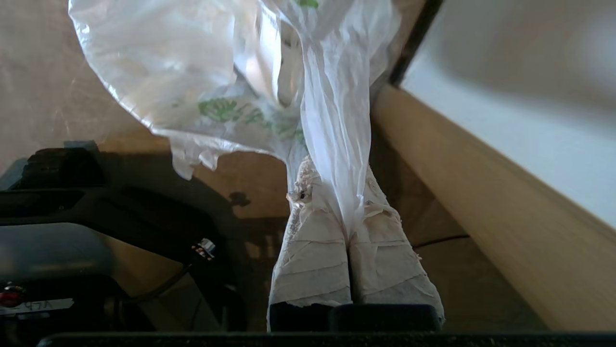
**Of the surface at (597, 285) and the surface at (25, 54), which lies nearer to the camera?
a. the surface at (597, 285) b. the surface at (25, 54)**
a

**If you stretched a string from the surface at (564, 213) straight to the surface at (21, 267), how long would it be?
a. 24.0 in b. 76.1 in c. 42.7 in**
a

**is the surface at (564, 213) behind the surface at (429, 240) depth-wise
a. Yes b. No**
b

**The surface at (599, 128) and the surface at (21, 267): which is further from the camera?
a. the surface at (599, 128) b. the surface at (21, 267)**
b

